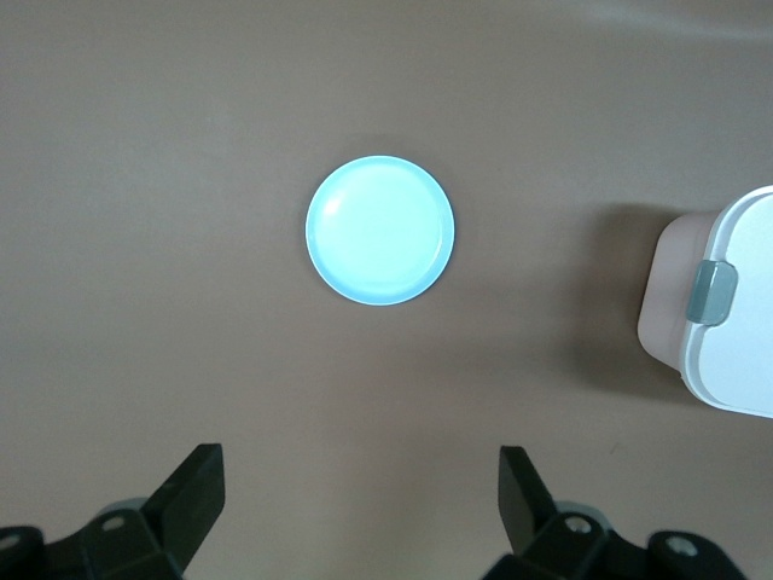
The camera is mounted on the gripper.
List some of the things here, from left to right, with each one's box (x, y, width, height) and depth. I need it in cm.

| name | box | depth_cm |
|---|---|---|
| light blue round plate | [306, 156, 148, 150] | 59.9 |
| white plastic container | [638, 186, 135, 231] | 47.2 |

